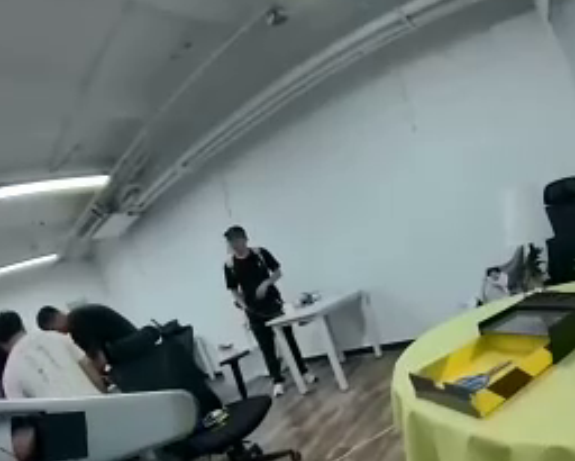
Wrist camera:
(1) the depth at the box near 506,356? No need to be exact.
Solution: 0.6 m or so.
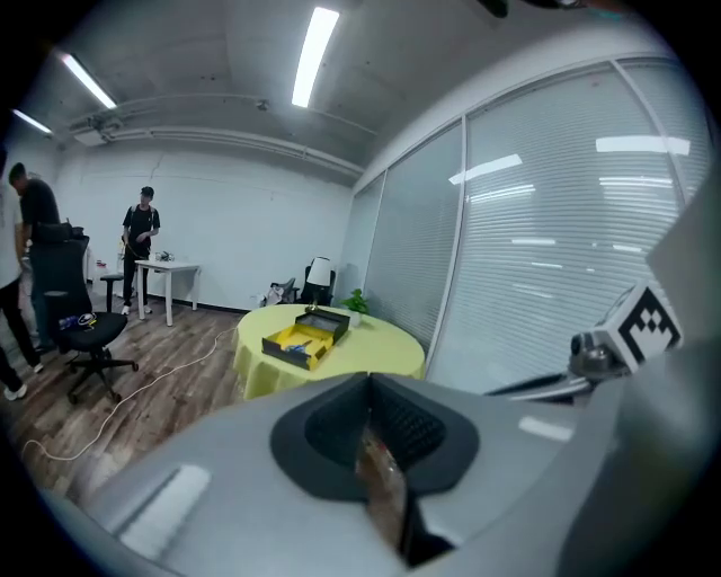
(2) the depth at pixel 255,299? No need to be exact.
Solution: 2.6 m or so.
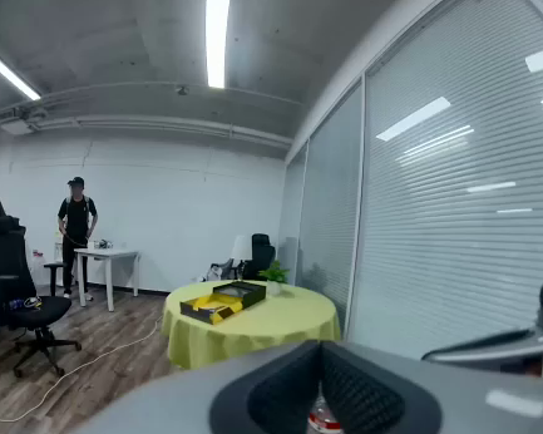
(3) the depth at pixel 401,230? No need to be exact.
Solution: 0.7 m or so.
